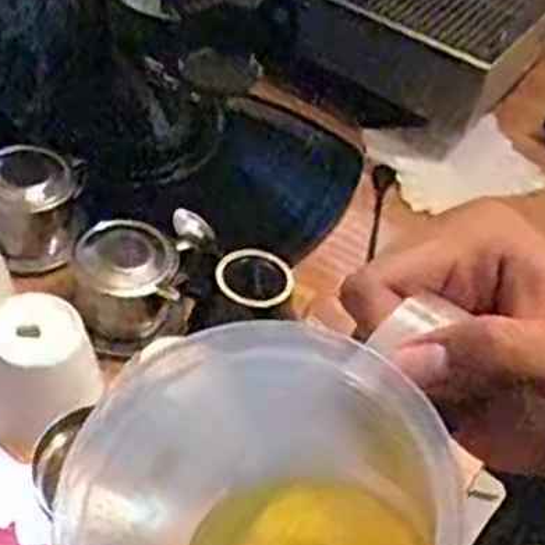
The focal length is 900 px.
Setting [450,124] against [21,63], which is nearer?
[21,63]

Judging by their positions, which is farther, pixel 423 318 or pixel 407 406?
pixel 423 318

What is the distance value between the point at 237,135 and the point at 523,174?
276 millimetres

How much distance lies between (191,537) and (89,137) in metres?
0.446

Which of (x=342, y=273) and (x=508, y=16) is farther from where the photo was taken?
(x=508, y=16)

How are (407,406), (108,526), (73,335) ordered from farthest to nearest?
(73,335) → (108,526) → (407,406)

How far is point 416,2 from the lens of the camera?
0.902 meters

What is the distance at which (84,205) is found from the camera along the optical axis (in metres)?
0.777

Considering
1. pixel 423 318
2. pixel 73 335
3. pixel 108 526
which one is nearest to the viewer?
pixel 423 318

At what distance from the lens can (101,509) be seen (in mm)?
383

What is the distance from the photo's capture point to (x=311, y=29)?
80.8 cm

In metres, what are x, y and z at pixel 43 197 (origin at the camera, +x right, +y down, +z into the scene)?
(-0.171, -0.057, 0.667)

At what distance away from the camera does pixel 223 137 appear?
2.450 feet

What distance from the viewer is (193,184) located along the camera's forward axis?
2.448 feet

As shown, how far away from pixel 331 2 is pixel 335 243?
202 millimetres

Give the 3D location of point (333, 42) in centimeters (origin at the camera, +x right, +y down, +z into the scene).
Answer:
(4.9, -19.4, 80.2)

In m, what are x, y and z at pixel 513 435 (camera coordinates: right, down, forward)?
(0.083, 0.057, 0.326)

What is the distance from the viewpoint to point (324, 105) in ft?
2.792

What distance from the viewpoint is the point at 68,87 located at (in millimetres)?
734

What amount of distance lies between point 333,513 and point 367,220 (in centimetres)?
42.5

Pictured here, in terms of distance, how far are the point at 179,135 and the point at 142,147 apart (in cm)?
3.1

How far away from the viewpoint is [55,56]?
0.722 meters
